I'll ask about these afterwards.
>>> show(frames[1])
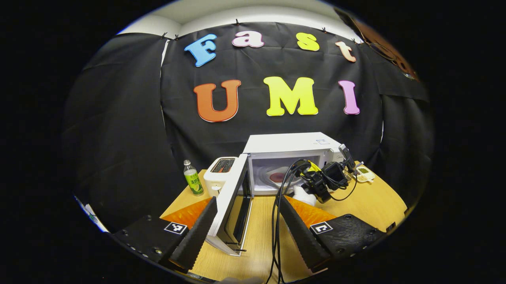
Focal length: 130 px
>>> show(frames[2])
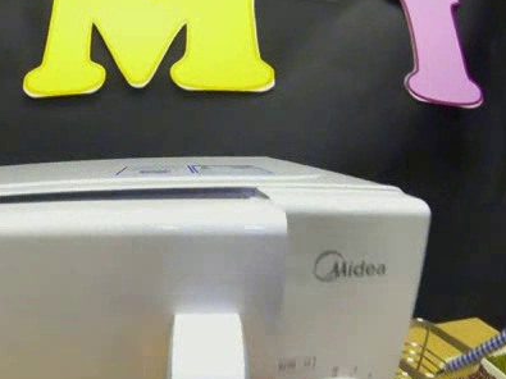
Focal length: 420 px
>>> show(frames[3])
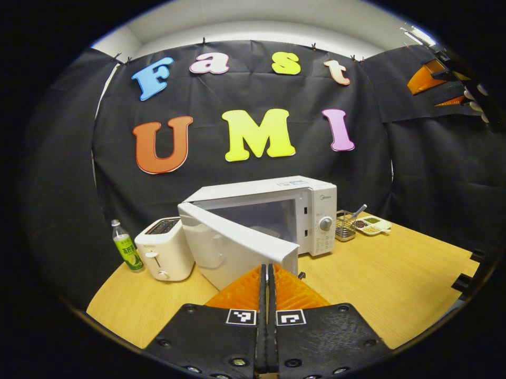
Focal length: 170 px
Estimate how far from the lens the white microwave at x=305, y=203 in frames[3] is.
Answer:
431 millimetres.
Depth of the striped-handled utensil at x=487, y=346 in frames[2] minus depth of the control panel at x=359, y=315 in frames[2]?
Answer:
100 millimetres.
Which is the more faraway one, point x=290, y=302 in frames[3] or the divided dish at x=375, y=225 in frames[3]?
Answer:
The divided dish at x=375, y=225 in frames[3].
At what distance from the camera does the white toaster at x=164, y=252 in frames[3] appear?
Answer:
351 millimetres.
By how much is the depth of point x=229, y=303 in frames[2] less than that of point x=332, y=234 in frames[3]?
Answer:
312 millimetres.
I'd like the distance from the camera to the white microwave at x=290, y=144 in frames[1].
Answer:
477 millimetres.
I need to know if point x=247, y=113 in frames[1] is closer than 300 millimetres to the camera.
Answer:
No.
